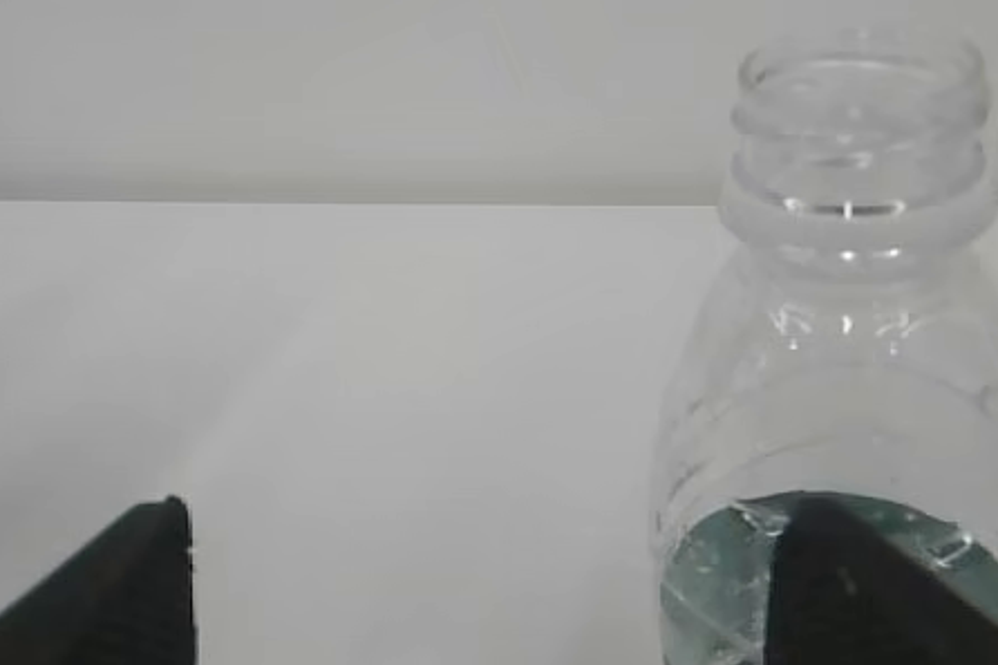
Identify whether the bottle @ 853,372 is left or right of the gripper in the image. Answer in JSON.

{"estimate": "right"}

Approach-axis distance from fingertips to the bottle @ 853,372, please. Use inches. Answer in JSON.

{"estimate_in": 8.3}

